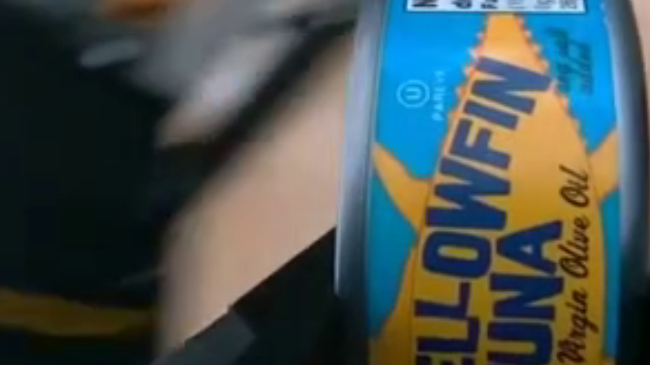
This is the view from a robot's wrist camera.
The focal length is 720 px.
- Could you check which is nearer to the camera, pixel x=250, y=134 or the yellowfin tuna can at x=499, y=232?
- The yellowfin tuna can at x=499, y=232
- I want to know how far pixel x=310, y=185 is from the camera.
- 0.595 m
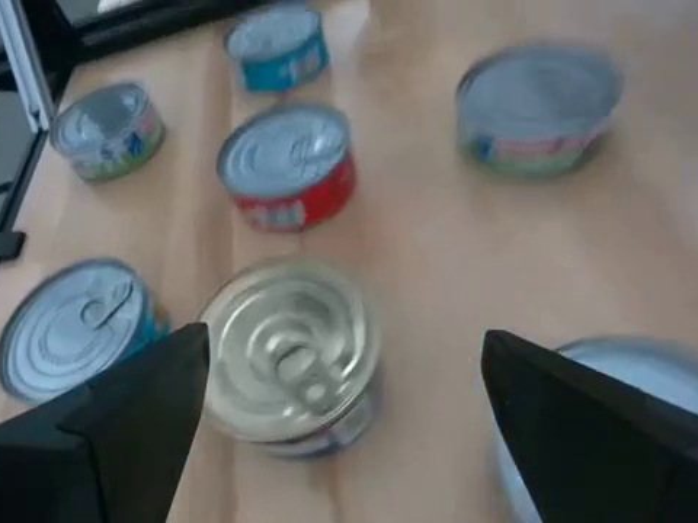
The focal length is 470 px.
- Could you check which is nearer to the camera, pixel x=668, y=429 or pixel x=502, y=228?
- Pixel x=668, y=429
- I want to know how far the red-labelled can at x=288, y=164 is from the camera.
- 0.280 m
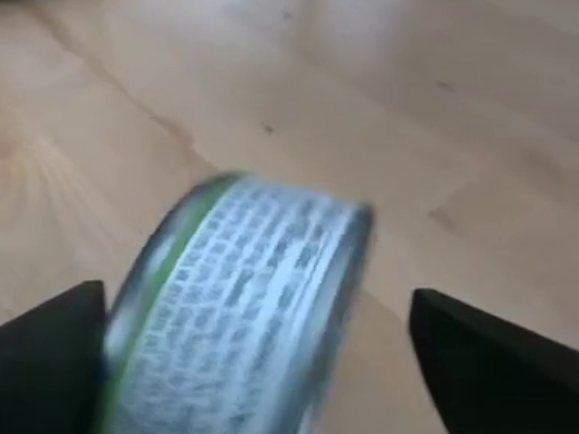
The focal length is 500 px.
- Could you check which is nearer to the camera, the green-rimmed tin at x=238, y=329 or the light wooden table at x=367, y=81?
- The green-rimmed tin
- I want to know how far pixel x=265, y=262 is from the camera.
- 0.084 m
